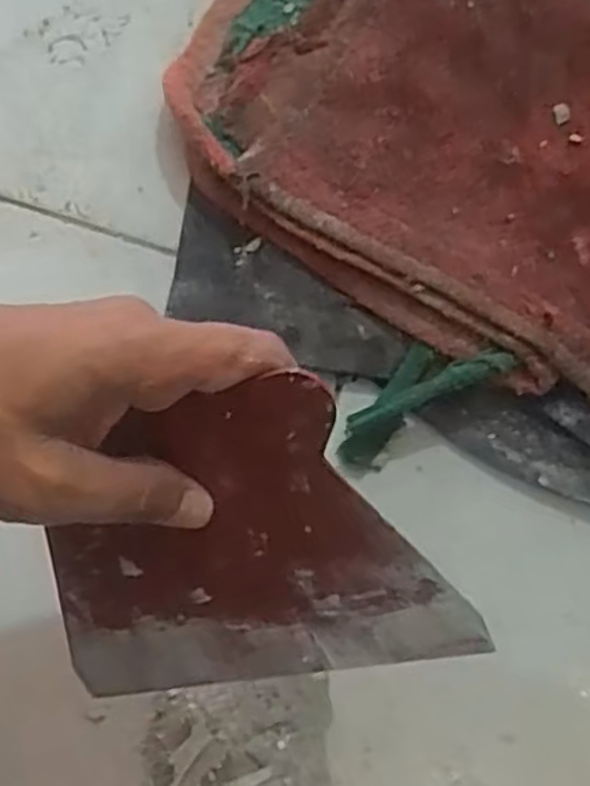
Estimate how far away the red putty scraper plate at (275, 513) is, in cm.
30.7
